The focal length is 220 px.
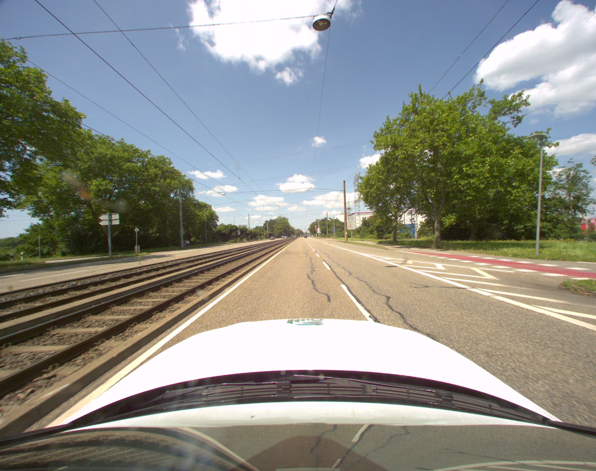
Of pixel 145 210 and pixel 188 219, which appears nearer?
pixel 145 210

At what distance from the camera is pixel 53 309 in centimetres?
517

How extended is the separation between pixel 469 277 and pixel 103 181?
40515 mm

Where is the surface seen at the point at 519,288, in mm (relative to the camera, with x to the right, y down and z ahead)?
(5817, 1446, 5972)

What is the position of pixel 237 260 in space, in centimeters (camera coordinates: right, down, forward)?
(-469, 185, 1608)

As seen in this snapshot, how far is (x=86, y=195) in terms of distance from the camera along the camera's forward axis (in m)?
30.8

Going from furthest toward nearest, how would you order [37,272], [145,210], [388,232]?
[388,232] > [145,210] > [37,272]

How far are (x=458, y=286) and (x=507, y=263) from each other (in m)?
6.32

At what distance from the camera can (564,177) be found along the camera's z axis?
98.2 ft

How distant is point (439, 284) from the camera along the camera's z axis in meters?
6.61

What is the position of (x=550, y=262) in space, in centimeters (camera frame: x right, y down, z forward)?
(1125, 129, 1010)

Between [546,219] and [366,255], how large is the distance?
118ft

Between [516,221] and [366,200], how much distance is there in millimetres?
22922

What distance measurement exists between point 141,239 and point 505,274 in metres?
49.7

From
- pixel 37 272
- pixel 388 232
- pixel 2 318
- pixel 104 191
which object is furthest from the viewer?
pixel 388 232

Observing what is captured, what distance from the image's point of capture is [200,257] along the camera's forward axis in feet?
62.2

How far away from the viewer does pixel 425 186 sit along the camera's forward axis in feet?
84.5

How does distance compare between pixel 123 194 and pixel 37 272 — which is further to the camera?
pixel 123 194

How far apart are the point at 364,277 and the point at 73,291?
1002 cm

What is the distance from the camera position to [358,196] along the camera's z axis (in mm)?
31276

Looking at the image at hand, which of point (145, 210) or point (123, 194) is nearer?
point (123, 194)

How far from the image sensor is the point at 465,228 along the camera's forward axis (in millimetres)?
37219

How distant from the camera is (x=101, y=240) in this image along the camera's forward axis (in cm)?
3511
